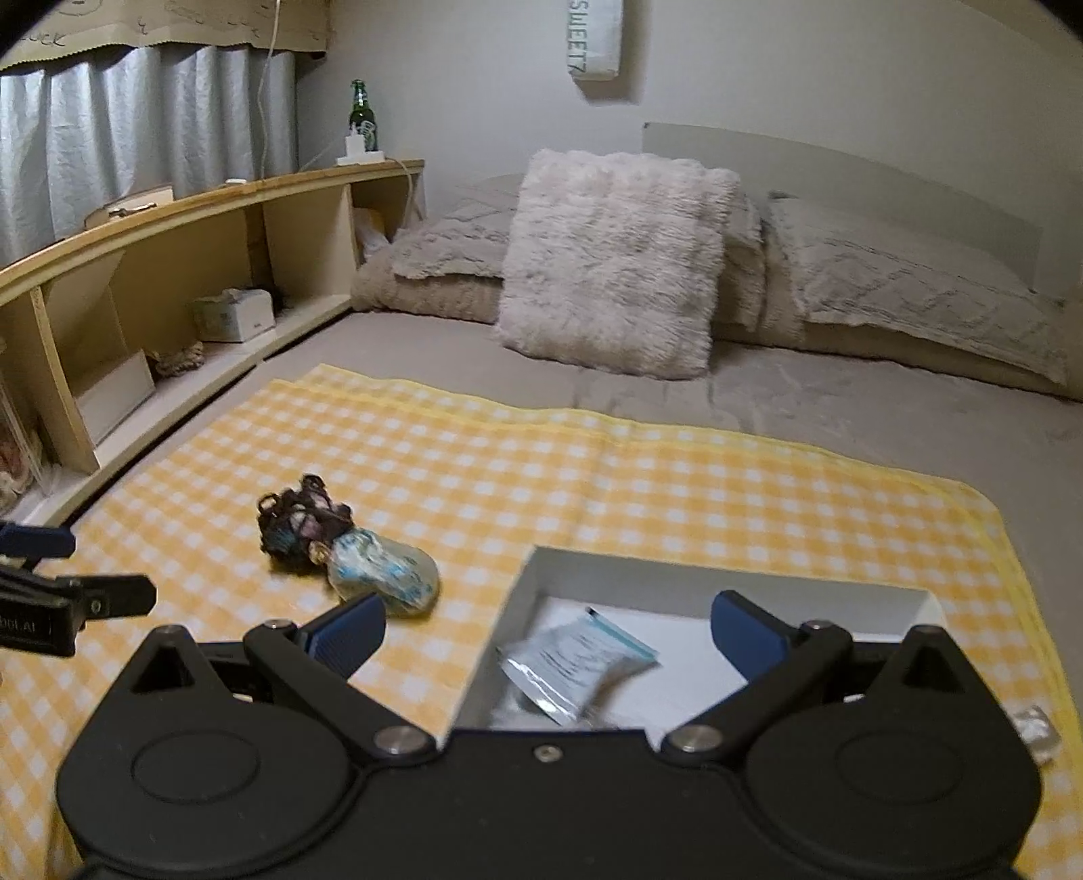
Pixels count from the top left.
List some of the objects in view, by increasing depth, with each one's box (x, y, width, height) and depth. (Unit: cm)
silver packet: [500, 609, 158, 118]; 30.6 cm
white box: [452, 548, 494, 199]; 35.9 cm
brown hair scrunchie: [257, 475, 97, 94]; 38.6 cm
yellow checkered cloth: [0, 366, 1083, 514]; 51.3 cm
wooden shelf: [12, 294, 338, 231]; 58.7 cm
beige pillow: [497, 150, 242, 228]; 69.2 cm
white box: [192, 288, 83, 55]; 73.3 cm
beige pillow: [771, 198, 296, 189]; 74.2 cm
beige pillow: [723, 225, 360, 170]; 80.1 cm
beige pillow: [352, 247, 150, 77]; 90.9 cm
green glass bottle: [349, 80, 29, 72]; 99.4 cm

